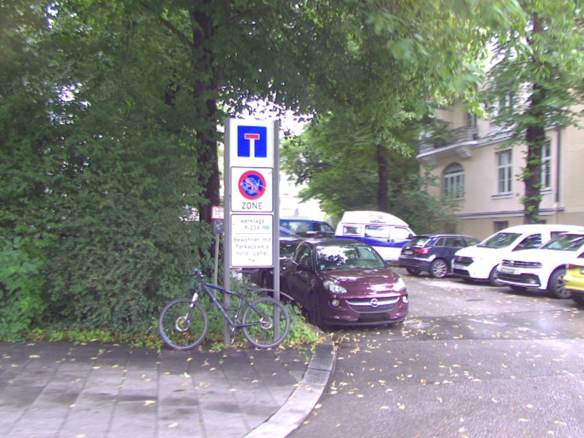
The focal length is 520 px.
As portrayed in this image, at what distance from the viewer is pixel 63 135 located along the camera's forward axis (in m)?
7.25

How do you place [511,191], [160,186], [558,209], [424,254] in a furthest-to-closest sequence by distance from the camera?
[511,191] → [558,209] → [424,254] → [160,186]

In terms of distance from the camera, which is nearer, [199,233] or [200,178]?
[199,233]

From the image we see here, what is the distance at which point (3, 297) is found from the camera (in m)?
7.66

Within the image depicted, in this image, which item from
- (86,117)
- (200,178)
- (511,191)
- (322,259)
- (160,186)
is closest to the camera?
(86,117)

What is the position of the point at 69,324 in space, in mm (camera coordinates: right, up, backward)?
(-3163, -1432, -7228)

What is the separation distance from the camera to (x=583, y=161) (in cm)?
2448

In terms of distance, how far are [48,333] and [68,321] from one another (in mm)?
328

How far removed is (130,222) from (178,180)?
3.59 ft

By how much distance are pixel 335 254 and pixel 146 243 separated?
16.0ft

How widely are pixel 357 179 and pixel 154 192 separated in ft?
93.9

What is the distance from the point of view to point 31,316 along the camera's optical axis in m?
7.41

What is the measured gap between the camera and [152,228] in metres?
6.97

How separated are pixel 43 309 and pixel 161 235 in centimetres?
209

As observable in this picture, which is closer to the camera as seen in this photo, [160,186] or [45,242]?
[45,242]

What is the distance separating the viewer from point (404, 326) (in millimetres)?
8937

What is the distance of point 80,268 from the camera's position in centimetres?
697

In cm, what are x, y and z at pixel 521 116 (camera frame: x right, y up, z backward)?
(789, 338, -1861)

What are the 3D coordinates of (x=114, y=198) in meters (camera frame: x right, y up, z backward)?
(-2.42, 0.27, -7.03)

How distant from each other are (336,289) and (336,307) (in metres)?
0.32

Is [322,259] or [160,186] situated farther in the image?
[322,259]

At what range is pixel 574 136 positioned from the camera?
25.0 metres

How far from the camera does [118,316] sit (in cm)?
710
